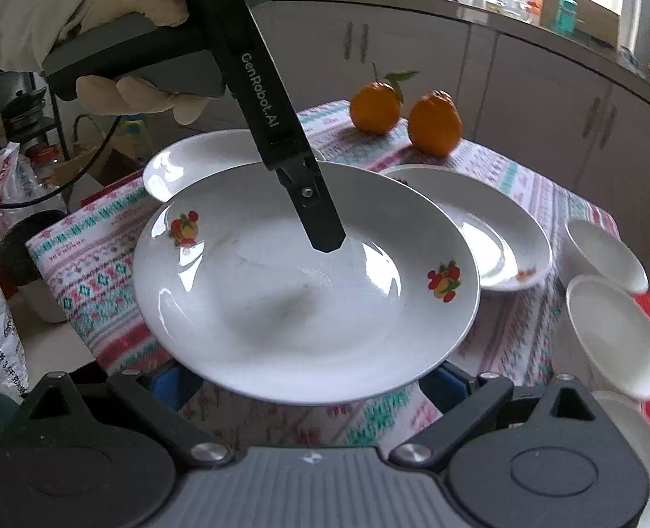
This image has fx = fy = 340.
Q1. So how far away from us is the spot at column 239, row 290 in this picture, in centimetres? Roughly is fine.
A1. Approx. 17 cm.

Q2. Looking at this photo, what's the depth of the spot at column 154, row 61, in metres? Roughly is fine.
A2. Approx. 0.15 m.

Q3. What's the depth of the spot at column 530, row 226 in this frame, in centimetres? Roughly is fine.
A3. Approx. 30 cm.

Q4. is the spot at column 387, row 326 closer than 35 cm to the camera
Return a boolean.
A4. True

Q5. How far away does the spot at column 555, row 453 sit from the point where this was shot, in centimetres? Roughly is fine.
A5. Approx. 5 cm.

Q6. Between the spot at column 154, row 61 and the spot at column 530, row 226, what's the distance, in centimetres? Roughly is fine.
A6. Approx. 34 cm.

